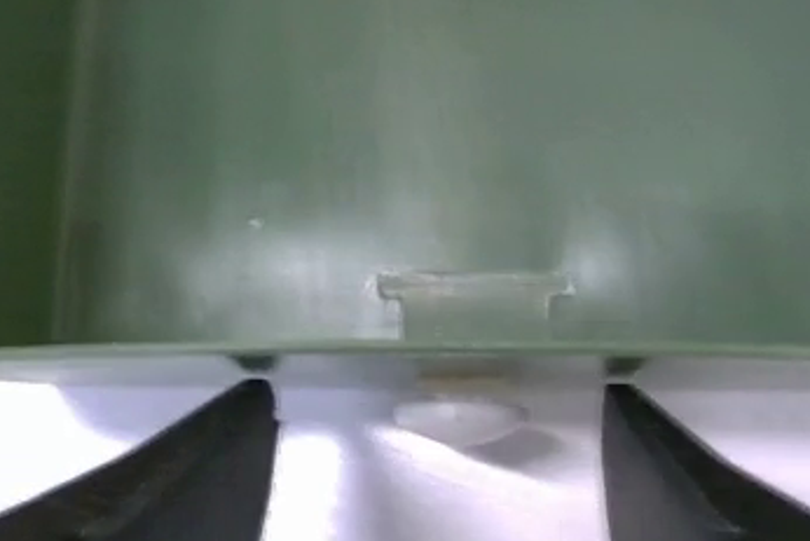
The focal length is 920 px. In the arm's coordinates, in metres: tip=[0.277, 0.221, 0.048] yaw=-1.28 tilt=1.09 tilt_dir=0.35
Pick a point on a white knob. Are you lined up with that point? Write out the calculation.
White knob: at (455, 418)
Going straight down, the gripper lands at: (460, 420)
Gap right in the picture ≈ -0.001 m
Gap up in the picture ≈ 0.000 m
Picture right, in the arm's axes = (cos(yaw), sin(yaw)) = (cos(-1.28), sin(-1.28)) = (0.287, -0.958)
Picture up, in the arm's axes = (-sin(yaw), cos(yaw)) = (0.958, 0.287)
Move = gap right × picture right + gap up × picture up = -0.001 × (0.287, -0.958) + 0.000 × (0.958, 0.287) = (0.000, 0.001) m
New position = tip + move = (0.277, 0.221) + (0.000, 0.001) = (0.277, 0.222) m
Length of the move = √(0.000² + 0.001²) = 0.001 m
Lined up (within 0.02 m)? 0.001 < 0.02, so yes
